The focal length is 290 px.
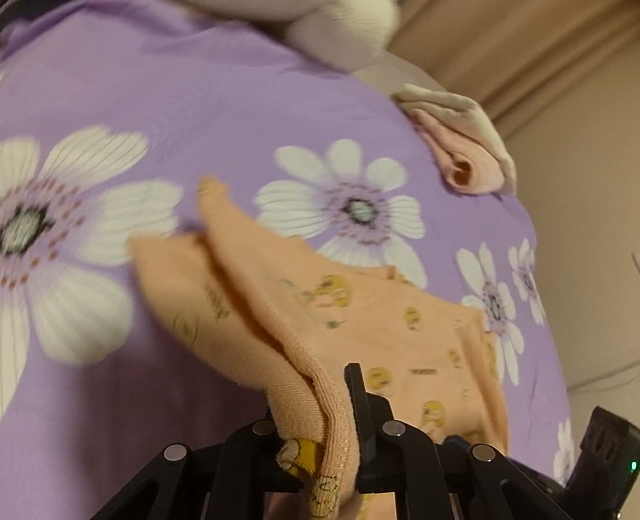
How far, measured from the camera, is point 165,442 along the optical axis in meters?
0.12

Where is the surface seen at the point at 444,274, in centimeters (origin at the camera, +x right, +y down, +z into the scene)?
(16.9, 1.6, 37.6)

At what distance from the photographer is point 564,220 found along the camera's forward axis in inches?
35.55

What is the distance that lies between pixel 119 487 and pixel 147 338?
92 millimetres

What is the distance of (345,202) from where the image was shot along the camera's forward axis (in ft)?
1.09

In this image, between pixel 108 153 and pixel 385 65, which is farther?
pixel 385 65

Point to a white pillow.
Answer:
(325, 8)

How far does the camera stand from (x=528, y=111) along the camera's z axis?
1.07 m

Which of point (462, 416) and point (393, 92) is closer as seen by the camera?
point (462, 416)

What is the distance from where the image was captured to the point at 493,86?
3.365 feet

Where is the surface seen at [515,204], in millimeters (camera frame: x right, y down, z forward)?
(536, -172, 671)

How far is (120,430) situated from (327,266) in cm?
19.7

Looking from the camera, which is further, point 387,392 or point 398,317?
point 398,317

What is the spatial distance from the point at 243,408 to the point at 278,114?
33.1cm

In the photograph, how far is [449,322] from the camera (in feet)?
1.00

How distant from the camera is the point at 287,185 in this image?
0.971 ft

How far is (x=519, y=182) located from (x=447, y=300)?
1.19m

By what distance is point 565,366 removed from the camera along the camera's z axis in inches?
29.52
